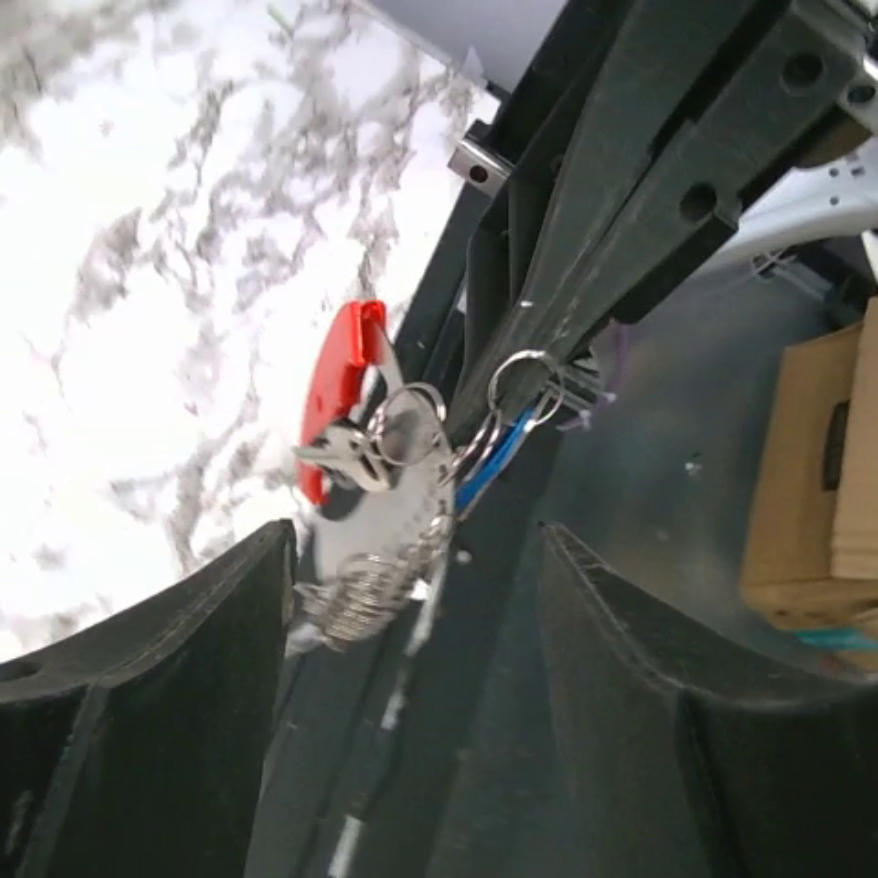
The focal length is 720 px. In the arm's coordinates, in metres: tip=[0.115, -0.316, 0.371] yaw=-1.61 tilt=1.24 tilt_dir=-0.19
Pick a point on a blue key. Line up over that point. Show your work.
Blue key: pixel (489, 471)
Going straight down, the gripper lands at: (219, 644)
Error right in the image: about 0.027 m
Error up in the image: about 0.023 m
Image right, in the arm's axes = (cos(yaw), sin(yaw)) = (cos(-1.61), sin(-1.61)) = (-0.039, -0.999)
Image up, in the arm's axes = (-sin(yaw), cos(yaw)) = (0.999, -0.039)
Move = error right * image right + error up * image up = 0.027 * (-0.039, -0.999) + 0.023 * (0.999, -0.039) = (0.022, -0.028) m
Target = tip + move = (0.115, -0.316) + (0.022, -0.028) = (0.137, -0.344) m
Length of the move = sqrt(0.022^2 + (-0.028)^2) = 0.036 m
Already lined up (within 0.02 m)? 0.036 >= 0.02, so no
